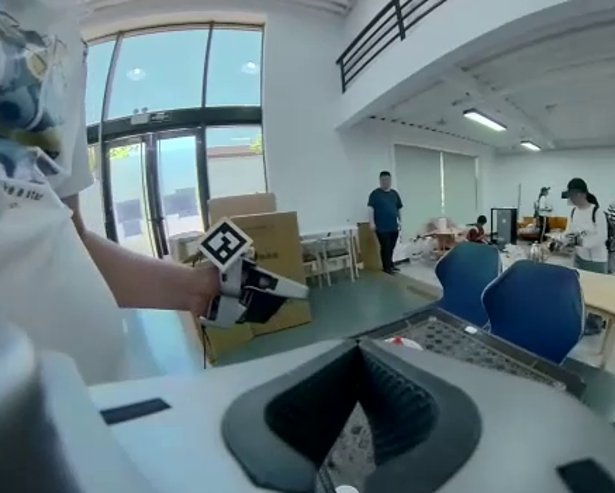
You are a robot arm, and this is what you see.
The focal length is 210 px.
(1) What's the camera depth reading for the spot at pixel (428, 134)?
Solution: It's roughly 3.59 metres from the lens.
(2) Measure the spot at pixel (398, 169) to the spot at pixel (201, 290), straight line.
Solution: Looks like 4.09 metres.
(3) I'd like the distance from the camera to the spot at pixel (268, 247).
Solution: 1.78 metres from the camera.
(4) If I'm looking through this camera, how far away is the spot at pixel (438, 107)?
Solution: Looks like 2.46 metres.
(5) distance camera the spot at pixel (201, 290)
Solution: 0.31 metres or so.
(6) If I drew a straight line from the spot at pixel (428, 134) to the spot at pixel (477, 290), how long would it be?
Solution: That's roughly 4.08 metres.
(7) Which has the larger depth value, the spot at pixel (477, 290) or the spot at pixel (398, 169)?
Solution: I think the spot at pixel (398, 169).
